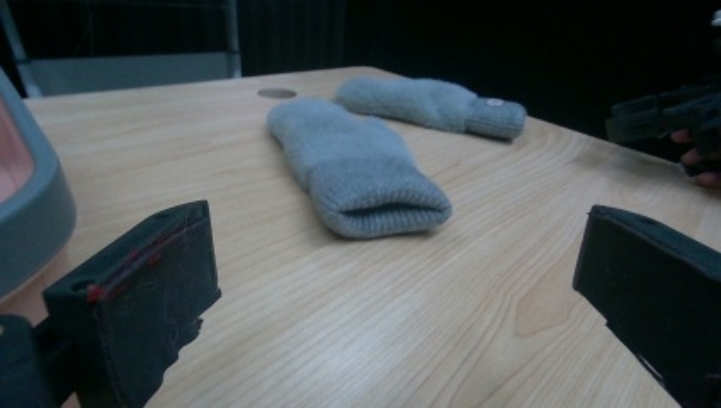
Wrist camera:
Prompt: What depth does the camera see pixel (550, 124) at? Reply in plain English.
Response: 48.9 cm, roughly.

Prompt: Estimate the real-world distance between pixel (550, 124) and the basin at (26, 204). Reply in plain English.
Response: They're about 53.3 cm apart.

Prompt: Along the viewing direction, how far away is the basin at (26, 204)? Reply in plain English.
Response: The camera is 7.7 cm from the basin at (26, 204).

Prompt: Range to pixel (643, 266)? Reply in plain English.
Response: About 7.1 cm from the camera.

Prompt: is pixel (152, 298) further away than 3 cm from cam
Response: yes

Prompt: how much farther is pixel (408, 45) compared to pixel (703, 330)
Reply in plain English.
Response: About 75.2 cm further away.

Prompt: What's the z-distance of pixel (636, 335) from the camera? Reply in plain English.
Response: Maybe 7.3 cm.

